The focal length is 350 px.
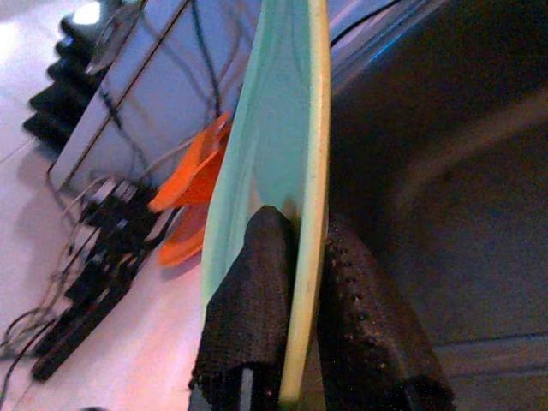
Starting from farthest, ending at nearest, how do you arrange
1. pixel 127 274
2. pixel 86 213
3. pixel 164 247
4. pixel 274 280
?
pixel 86 213, pixel 127 274, pixel 164 247, pixel 274 280

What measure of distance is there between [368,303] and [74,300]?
0.610 metres

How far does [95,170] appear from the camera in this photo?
749 mm

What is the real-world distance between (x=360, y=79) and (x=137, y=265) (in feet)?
1.474

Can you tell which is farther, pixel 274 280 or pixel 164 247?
pixel 164 247

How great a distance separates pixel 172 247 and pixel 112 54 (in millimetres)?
315

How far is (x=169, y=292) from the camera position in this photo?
407 mm

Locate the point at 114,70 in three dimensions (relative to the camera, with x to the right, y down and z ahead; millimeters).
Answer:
(-249, -204, 559)

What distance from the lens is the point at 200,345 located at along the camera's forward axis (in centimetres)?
6.0

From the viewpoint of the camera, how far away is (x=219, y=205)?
0.665ft

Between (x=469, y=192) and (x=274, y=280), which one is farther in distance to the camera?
(x=469, y=192)

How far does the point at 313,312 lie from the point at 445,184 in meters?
0.398

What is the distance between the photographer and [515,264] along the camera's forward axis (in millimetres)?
301

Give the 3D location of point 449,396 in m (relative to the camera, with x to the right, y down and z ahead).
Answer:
(0.030, 0.033, 0.055)

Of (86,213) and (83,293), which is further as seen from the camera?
(86,213)

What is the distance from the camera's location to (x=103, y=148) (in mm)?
695

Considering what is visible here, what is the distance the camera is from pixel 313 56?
0.071 metres

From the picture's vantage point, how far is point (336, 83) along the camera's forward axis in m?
0.407

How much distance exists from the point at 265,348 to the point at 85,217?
0.789 meters

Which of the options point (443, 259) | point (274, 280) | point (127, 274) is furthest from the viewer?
point (127, 274)

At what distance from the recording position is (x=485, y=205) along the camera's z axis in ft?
1.172

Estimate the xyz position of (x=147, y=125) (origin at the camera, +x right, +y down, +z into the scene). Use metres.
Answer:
(-0.218, -0.129, 0.624)

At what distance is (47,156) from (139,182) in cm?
25.8
